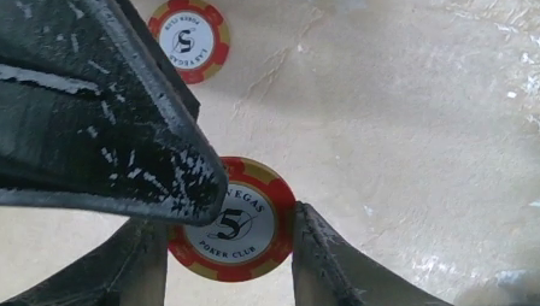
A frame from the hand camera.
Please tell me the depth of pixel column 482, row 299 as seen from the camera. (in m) about 0.25 m
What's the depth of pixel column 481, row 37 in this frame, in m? about 0.22 m
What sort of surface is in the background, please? It is a pale, off-white surface with scratches and marks.
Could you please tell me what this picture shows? A robot gripper's worn black fingers are positioned around a red and yellow poker chip, with another similar chip nearby on a pale surface.
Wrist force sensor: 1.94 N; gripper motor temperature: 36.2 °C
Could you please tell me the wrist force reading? It is 1.94 N.
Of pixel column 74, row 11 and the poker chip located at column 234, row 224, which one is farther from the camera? the poker chip located at column 234, row 224
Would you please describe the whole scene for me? Scuffed black gripper parts reach in from the left and bottom of the view, around a red and yellow poker chip with a white centre marked with a 5. A second chip of the same design lies near the top, partly hidden by the gripper. The pale surface beneath has scratches and some shiny patches.
